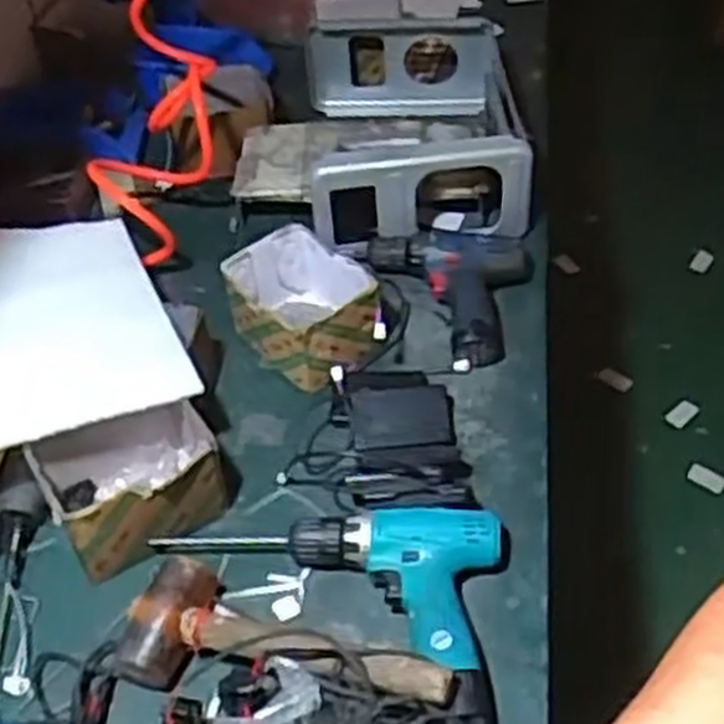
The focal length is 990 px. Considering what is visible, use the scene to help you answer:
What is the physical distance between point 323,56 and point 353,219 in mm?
352

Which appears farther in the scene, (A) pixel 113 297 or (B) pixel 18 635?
(A) pixel 113 297

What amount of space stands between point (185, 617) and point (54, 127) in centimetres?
70.8

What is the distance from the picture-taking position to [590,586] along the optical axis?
1680 millimetres

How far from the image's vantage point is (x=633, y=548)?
174.1 centimetres

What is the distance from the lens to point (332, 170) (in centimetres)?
110.4

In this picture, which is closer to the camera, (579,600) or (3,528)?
(3,528)

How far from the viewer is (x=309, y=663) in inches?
31.19

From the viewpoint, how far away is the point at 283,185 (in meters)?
1.211

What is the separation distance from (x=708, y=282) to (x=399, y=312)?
1.349 meters

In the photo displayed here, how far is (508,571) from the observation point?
0.903 metres

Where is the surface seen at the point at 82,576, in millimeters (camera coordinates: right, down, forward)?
(-245, 188, 919)

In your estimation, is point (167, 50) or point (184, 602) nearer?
point (184, 602)

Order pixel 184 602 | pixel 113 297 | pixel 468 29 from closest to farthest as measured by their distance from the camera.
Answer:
pixel 184 602
pixel 113 297
pixel 468 29

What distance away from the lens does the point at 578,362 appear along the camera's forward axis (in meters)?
2.087

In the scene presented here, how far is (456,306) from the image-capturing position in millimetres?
1088

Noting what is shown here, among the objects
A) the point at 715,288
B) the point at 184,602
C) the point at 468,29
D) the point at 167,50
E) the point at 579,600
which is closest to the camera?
the point at 184,602

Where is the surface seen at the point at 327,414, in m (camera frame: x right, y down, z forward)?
(-0.034, 0.052, 1.011)

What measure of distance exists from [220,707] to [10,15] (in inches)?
37.51

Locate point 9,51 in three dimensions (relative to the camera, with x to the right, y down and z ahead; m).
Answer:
(-0.466, -0.413, 1.333)

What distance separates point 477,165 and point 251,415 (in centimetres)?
38.8

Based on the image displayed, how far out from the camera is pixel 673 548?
1.734m

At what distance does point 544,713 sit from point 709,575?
1009 millimetres
